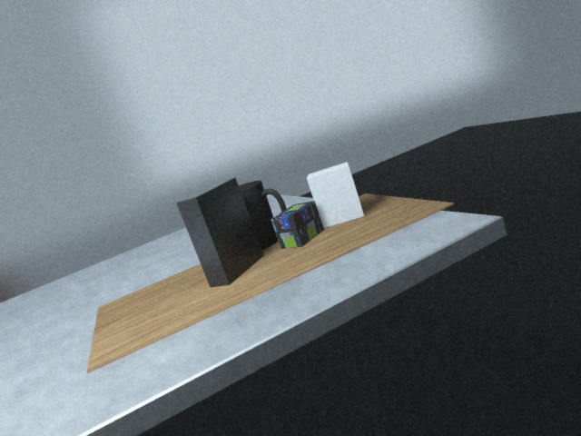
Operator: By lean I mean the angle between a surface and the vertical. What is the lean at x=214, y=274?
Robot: ~0°
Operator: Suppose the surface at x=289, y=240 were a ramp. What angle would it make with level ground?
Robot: ~90°
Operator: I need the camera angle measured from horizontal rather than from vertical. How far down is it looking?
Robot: ~12°
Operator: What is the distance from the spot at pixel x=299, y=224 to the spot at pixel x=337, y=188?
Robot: ~96 mm
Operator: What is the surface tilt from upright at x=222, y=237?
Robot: ~0°
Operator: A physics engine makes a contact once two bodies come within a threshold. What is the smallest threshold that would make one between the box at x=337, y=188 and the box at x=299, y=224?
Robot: ~7 mm
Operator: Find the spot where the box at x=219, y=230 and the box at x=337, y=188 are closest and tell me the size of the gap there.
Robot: ~114 mm
